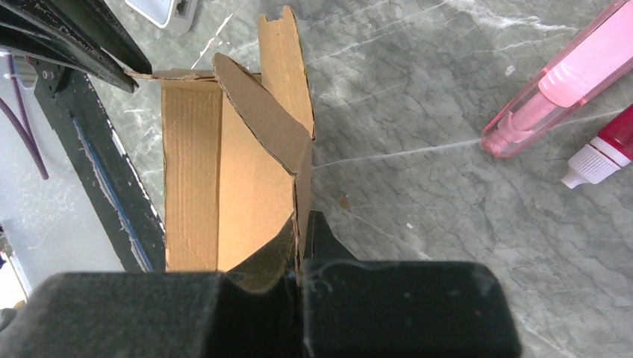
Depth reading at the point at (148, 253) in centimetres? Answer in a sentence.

It's 38.6 cm away.

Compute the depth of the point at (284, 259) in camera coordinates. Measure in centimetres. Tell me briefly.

About 8.7 cm from the camera.

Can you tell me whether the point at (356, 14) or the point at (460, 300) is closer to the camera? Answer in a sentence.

The closer one is the point at (460, 300).

